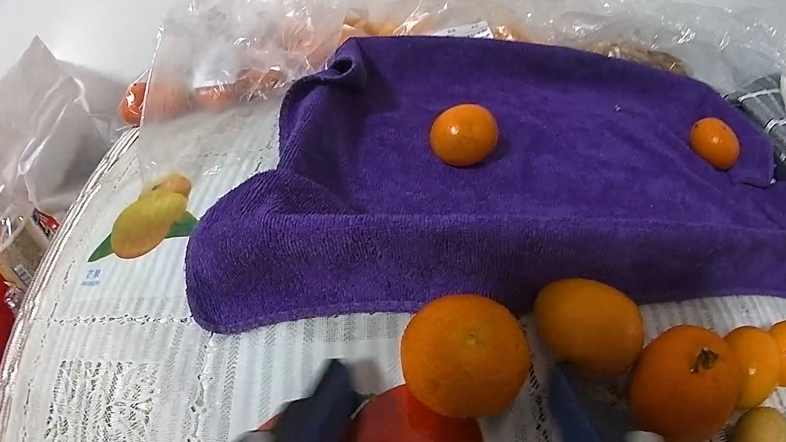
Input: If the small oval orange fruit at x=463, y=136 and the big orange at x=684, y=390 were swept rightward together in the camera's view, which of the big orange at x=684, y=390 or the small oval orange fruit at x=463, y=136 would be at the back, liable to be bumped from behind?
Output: The small oval orange fruit.
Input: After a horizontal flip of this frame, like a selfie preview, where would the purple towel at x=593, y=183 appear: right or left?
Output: Left.
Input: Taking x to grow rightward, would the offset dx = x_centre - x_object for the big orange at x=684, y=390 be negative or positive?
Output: Negative.
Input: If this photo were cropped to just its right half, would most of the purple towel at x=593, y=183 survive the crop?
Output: Yes.
